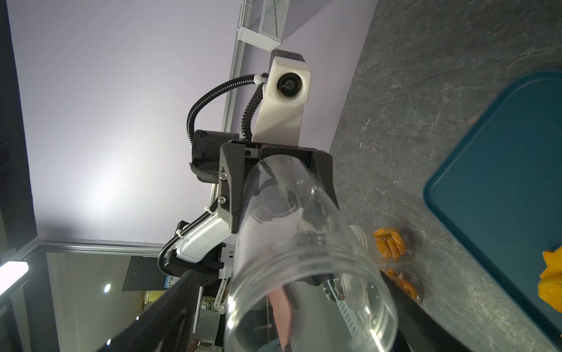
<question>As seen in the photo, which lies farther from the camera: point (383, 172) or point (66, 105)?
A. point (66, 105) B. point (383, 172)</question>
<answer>A. point (66, 105)</answer>
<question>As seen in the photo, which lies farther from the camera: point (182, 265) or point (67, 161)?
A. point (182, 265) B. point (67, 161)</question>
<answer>B. point (67, 161)</answer>
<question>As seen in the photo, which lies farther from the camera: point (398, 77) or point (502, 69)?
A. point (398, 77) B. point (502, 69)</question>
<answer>A. point (398, 77)</answer>
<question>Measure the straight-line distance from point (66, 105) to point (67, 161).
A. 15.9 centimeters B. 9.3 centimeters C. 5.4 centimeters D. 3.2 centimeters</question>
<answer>A. 15.9 centimeters</answer>
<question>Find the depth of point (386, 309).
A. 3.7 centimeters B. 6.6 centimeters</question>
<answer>B. 6.6 centimeters</answer>
